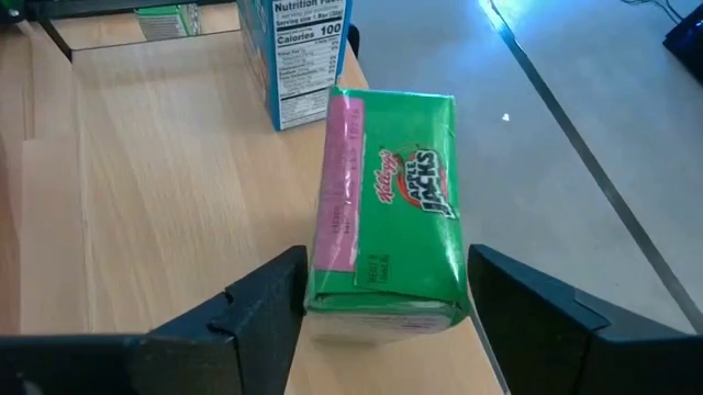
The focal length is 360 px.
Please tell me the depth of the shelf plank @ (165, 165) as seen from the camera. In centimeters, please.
22.1 centimeters
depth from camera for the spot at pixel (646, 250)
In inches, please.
57.7 inches
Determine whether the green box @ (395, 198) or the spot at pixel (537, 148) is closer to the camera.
the green box @ (395, 198)
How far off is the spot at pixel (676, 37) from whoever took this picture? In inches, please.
79.7 inches
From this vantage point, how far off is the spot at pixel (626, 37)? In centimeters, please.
203.8 centimeters
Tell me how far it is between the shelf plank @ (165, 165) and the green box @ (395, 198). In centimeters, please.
18.3 centimeters
